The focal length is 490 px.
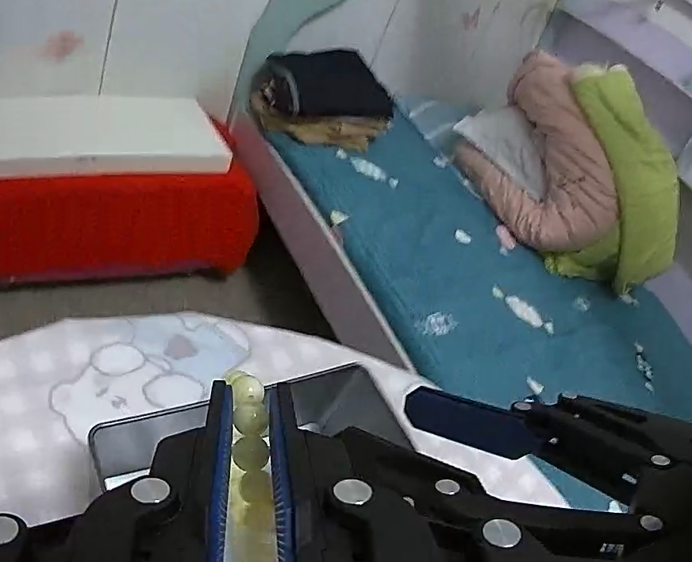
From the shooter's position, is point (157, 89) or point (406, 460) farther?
point (157, 89)

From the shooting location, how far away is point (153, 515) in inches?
2.67

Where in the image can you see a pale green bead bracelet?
(251, 441)

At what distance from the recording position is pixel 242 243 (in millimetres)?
1240

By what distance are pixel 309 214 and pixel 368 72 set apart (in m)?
0.464

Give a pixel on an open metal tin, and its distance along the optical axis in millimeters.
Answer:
[345,390], 264 millimeters

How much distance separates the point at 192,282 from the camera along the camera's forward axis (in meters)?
1.278

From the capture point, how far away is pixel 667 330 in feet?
4.362

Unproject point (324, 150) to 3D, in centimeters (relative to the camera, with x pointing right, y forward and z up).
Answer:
(-4.8, 117.2, 32.0)

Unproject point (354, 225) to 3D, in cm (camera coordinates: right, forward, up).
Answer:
(1.8, 100.0, 11.4)

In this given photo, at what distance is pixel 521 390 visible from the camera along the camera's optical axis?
2.790 feet

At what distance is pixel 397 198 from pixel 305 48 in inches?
20.61

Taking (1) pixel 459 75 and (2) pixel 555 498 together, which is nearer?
(2) pixel 555 498

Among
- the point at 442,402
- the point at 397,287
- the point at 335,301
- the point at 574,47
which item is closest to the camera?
the point at 442,402

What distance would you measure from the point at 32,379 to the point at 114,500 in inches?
8.52

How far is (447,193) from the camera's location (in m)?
1.280

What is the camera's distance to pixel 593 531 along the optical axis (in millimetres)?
102

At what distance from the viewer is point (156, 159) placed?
97.5 cm

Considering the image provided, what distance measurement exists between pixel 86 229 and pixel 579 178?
3.930ft
